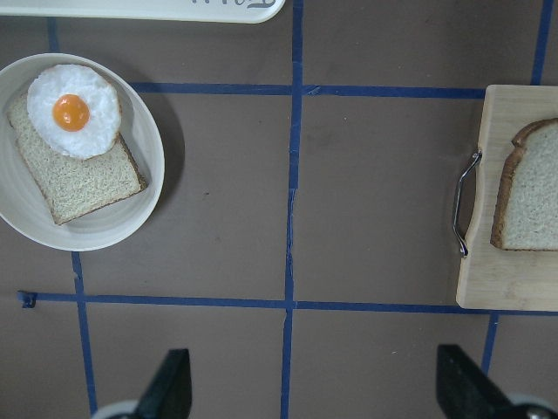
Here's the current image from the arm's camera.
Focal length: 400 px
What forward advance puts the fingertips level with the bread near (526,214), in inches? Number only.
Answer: 9.9
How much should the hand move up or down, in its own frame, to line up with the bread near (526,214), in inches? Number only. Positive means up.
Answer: 1.2
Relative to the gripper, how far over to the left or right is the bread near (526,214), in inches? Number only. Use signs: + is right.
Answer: 9.3
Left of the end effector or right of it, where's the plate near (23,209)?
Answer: left
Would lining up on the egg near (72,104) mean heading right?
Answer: No.
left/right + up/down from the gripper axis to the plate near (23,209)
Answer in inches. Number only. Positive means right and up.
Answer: (-11.4, 1.3)
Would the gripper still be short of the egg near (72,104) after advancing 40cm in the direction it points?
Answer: No.
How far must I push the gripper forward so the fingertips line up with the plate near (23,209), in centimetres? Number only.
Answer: 28.0
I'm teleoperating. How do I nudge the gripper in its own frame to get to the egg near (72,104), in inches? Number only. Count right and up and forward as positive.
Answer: (-8.4, 5.4, 9.5)
